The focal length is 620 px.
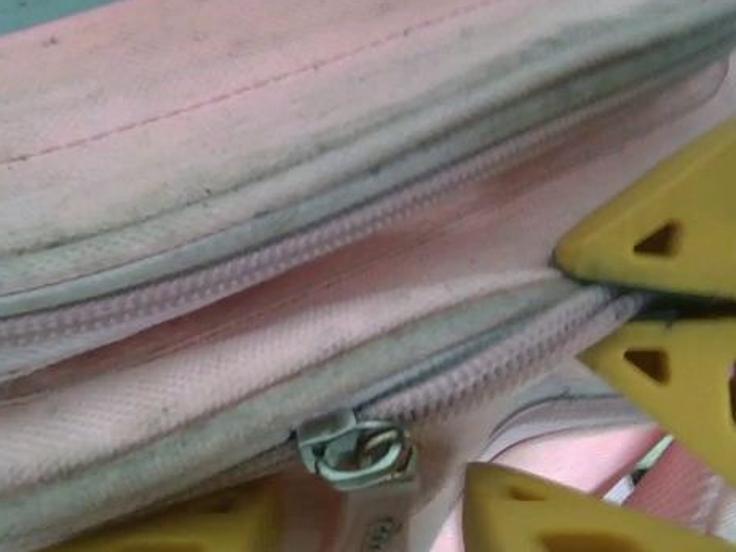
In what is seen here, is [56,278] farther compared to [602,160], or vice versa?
[602,160]

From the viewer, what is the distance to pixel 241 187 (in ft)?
0.245

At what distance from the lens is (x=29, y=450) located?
0.067m

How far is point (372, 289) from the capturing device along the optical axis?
0.276 feet

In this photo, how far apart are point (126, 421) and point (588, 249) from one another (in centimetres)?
6.1

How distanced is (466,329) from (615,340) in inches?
0.87

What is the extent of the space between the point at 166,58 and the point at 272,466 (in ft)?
0.184

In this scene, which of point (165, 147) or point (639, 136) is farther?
point (639, 136)

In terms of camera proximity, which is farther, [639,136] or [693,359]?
[639,136]

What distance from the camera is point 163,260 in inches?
2.75

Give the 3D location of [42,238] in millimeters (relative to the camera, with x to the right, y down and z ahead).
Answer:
(-36, -4, 68)

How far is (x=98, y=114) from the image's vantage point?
0.260ft

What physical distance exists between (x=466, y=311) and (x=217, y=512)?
40mm

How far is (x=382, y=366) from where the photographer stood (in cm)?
7.5

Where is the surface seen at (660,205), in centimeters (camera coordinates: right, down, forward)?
(3.7, -0.9, 7.9)

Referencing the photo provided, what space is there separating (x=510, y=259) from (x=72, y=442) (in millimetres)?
61

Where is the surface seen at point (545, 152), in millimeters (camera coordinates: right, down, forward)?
(27, -19, 96)

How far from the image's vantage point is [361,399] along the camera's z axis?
7.5cm

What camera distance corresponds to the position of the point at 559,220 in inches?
3.73

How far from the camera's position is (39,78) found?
8.0 cm
